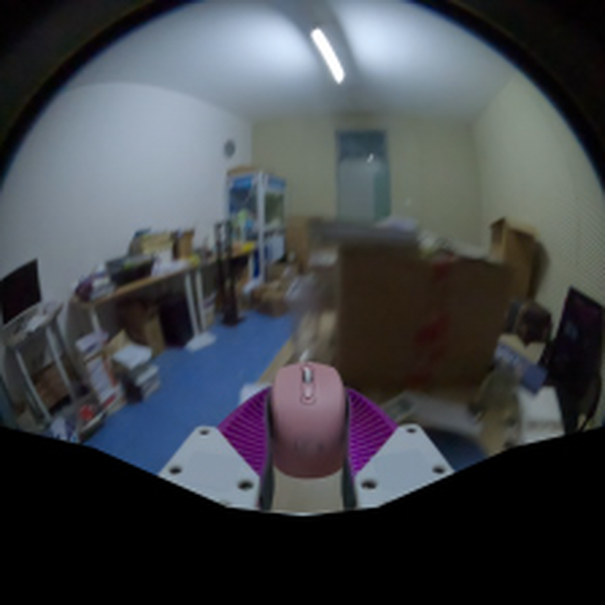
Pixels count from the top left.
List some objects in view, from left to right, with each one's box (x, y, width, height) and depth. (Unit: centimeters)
wooden desk: [70, 265, 135, 70], 226.3 cm
stack of books: [113, 346, 46, 56], 129.3 cm
black stand: [216, 221, 27, 106], 270.1 cm
white shelving unit: [227, 170, 59, 114], 312.1 cm
large cardboard box: [251, 281, 38, 35], 269.5 cm
large cardboard box: [286, 216, 35, 57], 330.0 cm
large cardboard box: [335, 246, 175, 148], 43.4 cm
door: [338, 132, 54, 89], 312.8 cm

